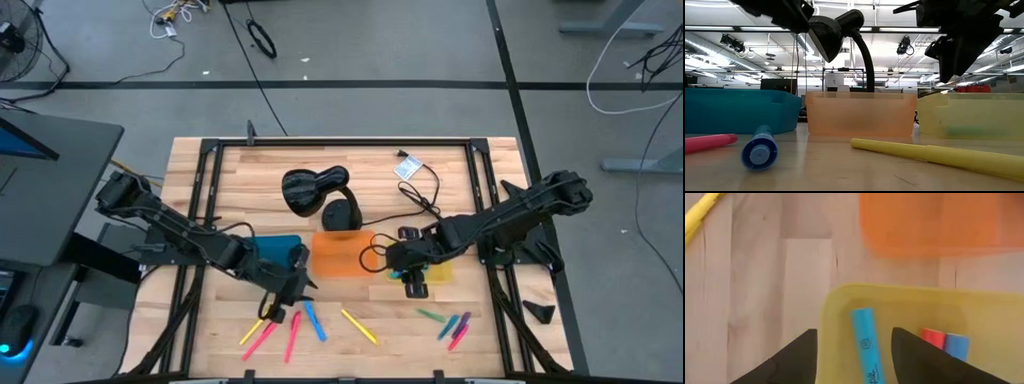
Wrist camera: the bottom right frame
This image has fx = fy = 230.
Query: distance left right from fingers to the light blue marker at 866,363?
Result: right: 0.013 m
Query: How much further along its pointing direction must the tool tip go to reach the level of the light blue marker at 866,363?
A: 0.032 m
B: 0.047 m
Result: B
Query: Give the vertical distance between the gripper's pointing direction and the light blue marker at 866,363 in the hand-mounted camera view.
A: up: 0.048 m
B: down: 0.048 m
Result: B
